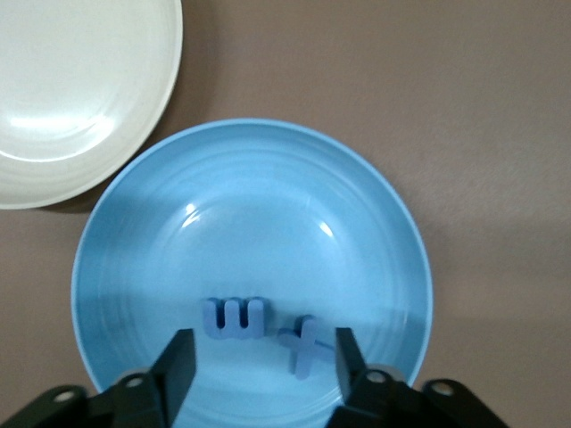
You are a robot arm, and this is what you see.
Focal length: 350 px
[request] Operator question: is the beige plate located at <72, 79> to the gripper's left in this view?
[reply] Yes
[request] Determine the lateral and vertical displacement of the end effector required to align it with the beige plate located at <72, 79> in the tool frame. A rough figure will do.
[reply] Left by 12 cm, up by 14 cm
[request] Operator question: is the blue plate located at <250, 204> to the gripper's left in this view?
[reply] Yes
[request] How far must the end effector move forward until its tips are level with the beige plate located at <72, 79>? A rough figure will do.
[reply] ~7 cm
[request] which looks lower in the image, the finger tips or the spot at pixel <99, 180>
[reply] The finger tips
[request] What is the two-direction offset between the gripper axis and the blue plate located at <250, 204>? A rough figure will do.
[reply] Left by 1 cm, up by 6 cm
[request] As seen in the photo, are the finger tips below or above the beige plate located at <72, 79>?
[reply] Below
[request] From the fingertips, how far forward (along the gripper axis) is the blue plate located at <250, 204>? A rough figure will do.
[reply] ~5 cm
